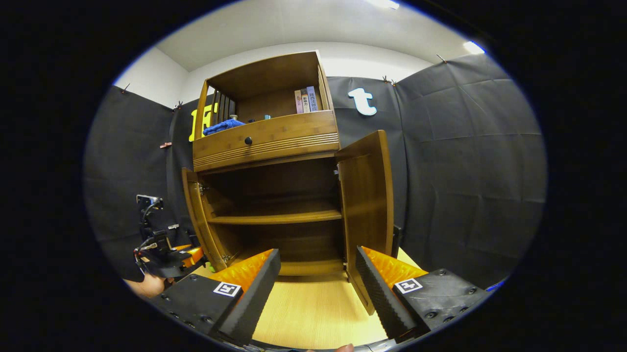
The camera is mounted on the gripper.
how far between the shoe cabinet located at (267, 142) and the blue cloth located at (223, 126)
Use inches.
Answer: Around 9.5 inches.
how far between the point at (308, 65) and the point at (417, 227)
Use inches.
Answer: Around 53.0 inches.
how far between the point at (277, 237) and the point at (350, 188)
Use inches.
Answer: Around 27.1 inches.
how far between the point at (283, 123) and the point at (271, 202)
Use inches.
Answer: Around 21.4 inches.
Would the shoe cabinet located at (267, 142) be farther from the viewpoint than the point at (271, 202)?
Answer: No.
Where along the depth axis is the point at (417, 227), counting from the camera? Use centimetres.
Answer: Around 93.3 centimetres.
